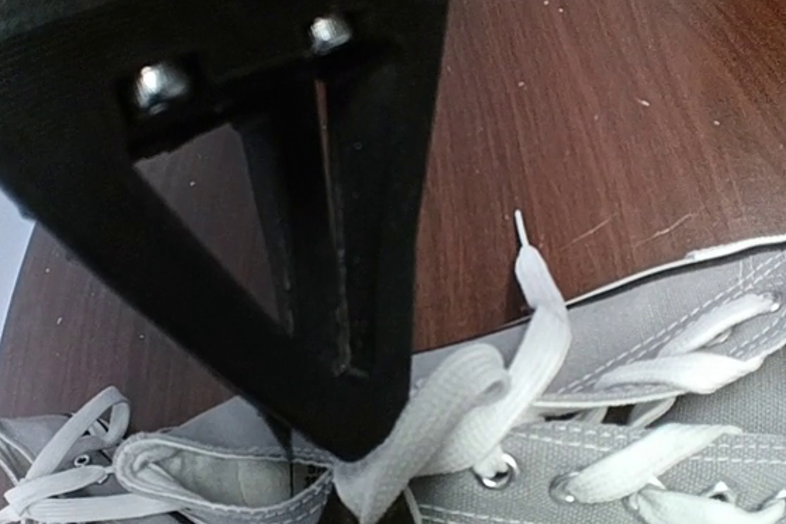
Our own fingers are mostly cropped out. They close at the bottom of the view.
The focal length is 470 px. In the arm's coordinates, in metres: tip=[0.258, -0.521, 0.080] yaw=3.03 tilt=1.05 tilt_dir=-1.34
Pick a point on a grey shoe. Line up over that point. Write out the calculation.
Grey shoe: pixel (658, 469)
Spot straight below the gripper: (462, 502)
Offset right in the picture ≈ 0.060 m
Offset up in the picture ≈ 0.001 m
Picture right, in the arm's axes = (cos(yaw), sin(yaw)) = (cos(3.03), sin(3.03)) = (-0.994, 0.111)
Picture up, in the arm's axes = (-sin(yaw), cos(yaw)) = (-0.111, -0.994)
Move = offset right · picture right + offset up · picture up = 0.060 · (-0.994, 0.111) + 0.001 · (-0.111, -0.994) = (-0.060, 0.006) m
Target = tip + move = (0.258, -0.521) + (-0.060, 0.006) = (0.198, -0.515) m
Length of the move = √((-0.060)² + 0.006²) = 0.060 m
Lined up before the move (within 0.02 m)? 0.060 ≥ 0.02, so no
